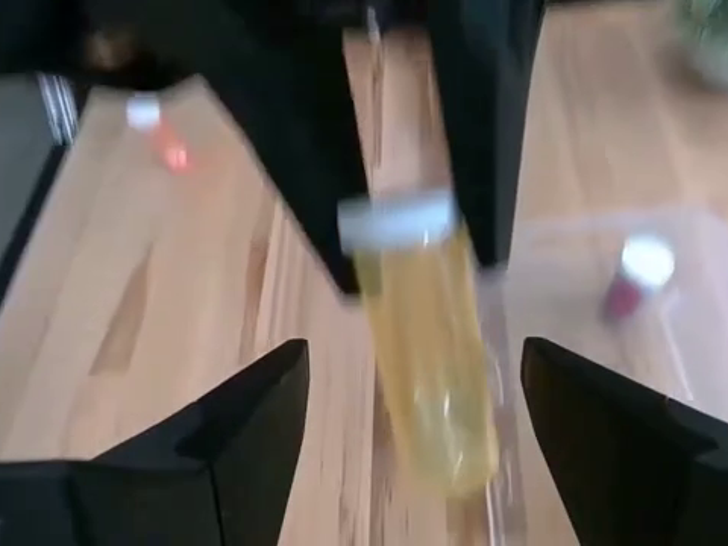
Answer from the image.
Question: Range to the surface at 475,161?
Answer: 9.5 centimeters

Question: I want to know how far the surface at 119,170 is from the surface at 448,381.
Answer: 44.6 centimeters

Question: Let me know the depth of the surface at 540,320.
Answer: 31.8 centimeters

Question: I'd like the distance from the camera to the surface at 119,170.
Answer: 45.8 centimeters

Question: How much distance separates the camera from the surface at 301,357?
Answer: 9.7 centimeters

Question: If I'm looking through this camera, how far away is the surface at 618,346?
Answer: 30.1 centimeters

